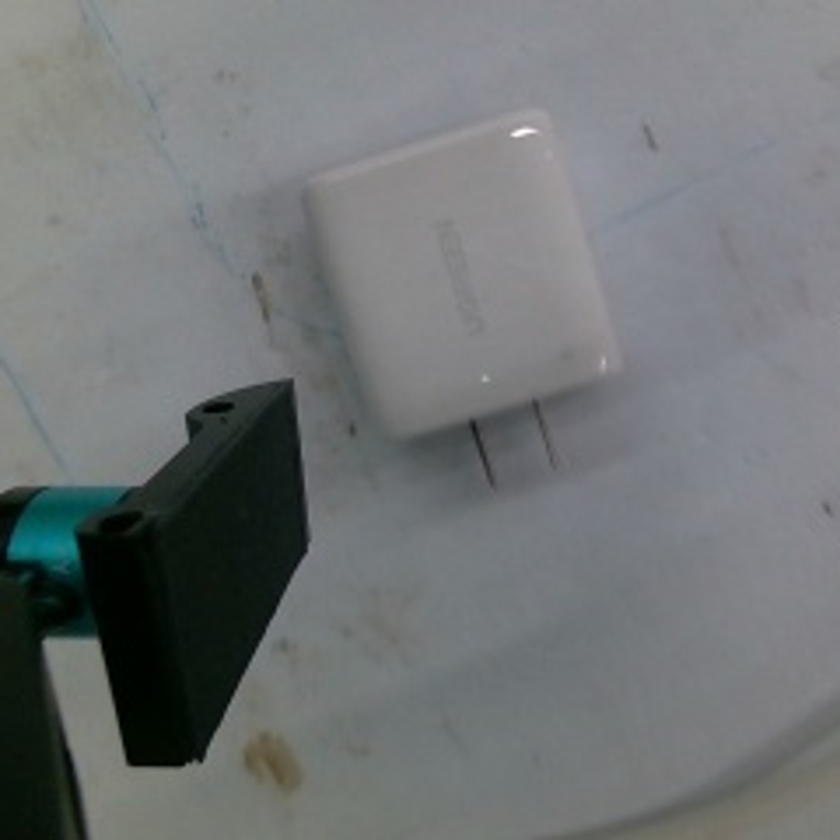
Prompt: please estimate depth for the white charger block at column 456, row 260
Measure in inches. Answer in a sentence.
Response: The white charger block at column 456, row 260 appears at a camera distance of 6.0 inches.

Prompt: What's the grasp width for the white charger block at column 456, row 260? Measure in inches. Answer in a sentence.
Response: The span of the white charger block at column 456, row 260 from edge to edge is 2.0 inches.

